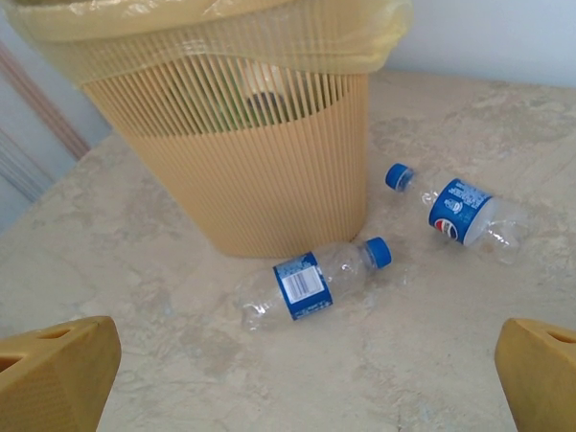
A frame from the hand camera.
What distance lies between the blue-labelled bottle located at 282,293 and the tips of the gripper? 258mm
Lateral offset direction of the bin located at 231,77 relative to the TCP: left or right? Left
How big a vertical shift, in the gripper's frame, aims the gripper at the bin located at 231,77? 35mm up
In which direction and by how much should the end effector translate sideways to align with the blue label located at 301,281? 6mm to the left
